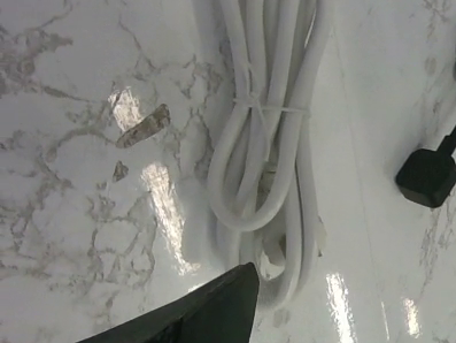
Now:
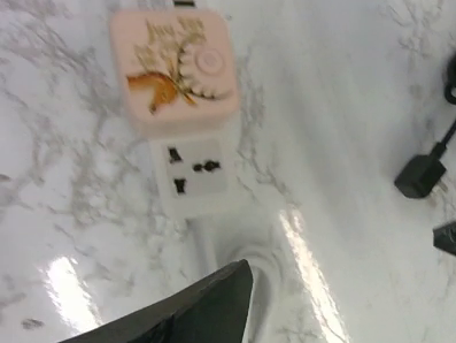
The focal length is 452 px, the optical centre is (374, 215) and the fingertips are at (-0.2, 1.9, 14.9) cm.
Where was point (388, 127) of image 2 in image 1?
[398, 108]
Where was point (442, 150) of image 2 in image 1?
[453, 146]
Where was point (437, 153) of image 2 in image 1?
[446, 150]
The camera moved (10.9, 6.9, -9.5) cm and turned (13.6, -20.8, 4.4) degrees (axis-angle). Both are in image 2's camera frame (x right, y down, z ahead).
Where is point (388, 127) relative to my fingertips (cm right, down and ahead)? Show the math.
In image 1: (398, 108)
Lens distortion: small
Without the rotation = (398, 108) rotated by (-13.6, 20.8, -4.4) degrees = (566, 206)
Shift in x = 566 - 388 = 178 px
Pixels from centre = 566 - 374 = 192 px
Depth = (focal length * move right - pixels from centre * move ahead) / shift = (452 * 10.9 - 192 * (-9.5)) / 178 = (4926.8 - (-1824)) / 178 = 6750.8 / 178 = 37.9 cm
Right of the camera = (x - centre x) * depth / focal length = (388 - 374) * 37.9 / 452 = 1.2 cm
Down from the camera = (y - centre y) * depth / focal length = (127 - 215) * 37.9 / 452 = -7.4 cm
From the fingertips = (right, down, depth) - fingertips = (1.2, -7.4, 37.9) - (-0.2, 1.9, 14.9) = (1.4, -9.3, 23.0) cm
Between the fingers? no
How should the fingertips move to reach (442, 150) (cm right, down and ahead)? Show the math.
In image 1: (453, 146)
Lens distortion: small
Without the rotation = (453, 146) rotated by (-13.6, 20.8, -4.4) degrees = (639, 239)
Shift in x = 639 - 442 = 197 px
Pixels from centre = 639 - 374 = 265 px
Depth = (focal length * move right - pixels from centre * move ahead) / shift = (452 * 10.9 - 265 * (-9.5)) / 197 = (4926.8 - (-2517.5)) / 197 = 7444.3 / 197 = 37.8 cm
Right of the camera = (x - centre x) * depth / focal length = (442 - 374) * 37.8 / 452 = 5.7 cm
Down from the camera = (y - centre y) * depth / focal length = (150 - 215) * 37.8 / 452 = -5.4 cm
From the fingertips = (right, down, depth) - fingertips = (5.7, -5.4, 37.8) - (-0.2, 1.9, 14.9) = (5.9, -7.3, 22.9) cm
Between the fingers? no
